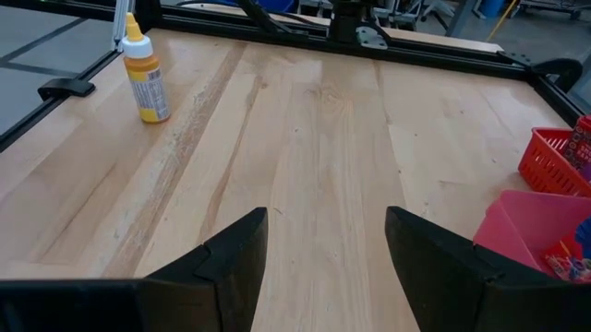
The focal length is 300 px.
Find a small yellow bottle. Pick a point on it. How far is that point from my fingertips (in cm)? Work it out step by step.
Where the fingertips would meet: at (326, 219), depth ≈ 10.9 cm
Small yellow bottle: at (142, 65), depth ≈ 31.1 cm
Forward = object depth − fingertip depth = 31.1 − 10.9 = 20.2 cm
Right of the fingertips ≈ -17.2 cm
Down from the fingertips ≈ -12.7 cm
Total distance = √(forward² + right² + down²) = √(20.2² + (-17.2)² + (-12.7)²) = 29.4 cm
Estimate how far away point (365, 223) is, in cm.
28.9
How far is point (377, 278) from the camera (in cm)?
24.9
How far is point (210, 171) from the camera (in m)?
0.314
